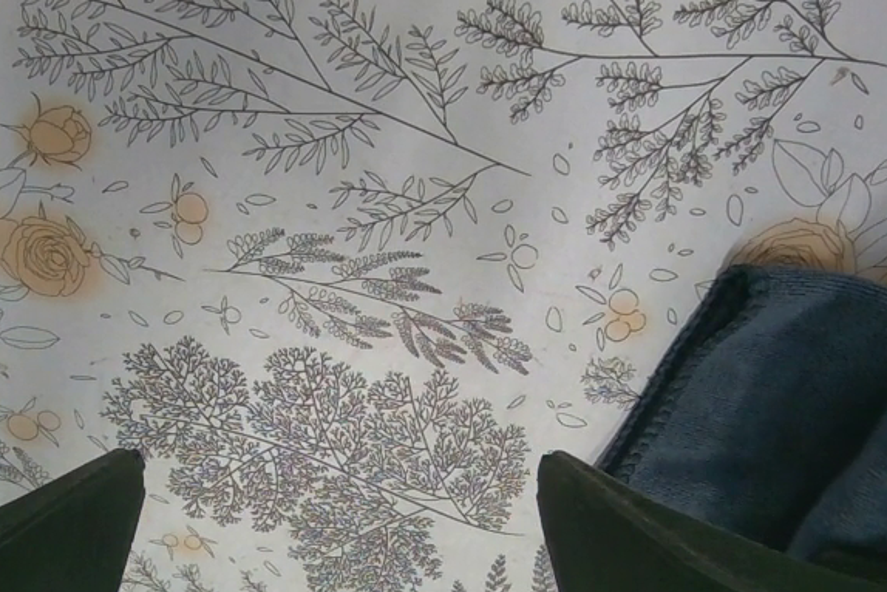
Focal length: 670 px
end effector tip to the towel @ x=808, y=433 distance (centimetres) ... 17.8
measured fingertip distance to the floral cloth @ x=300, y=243 (centimetres) ... 9.0
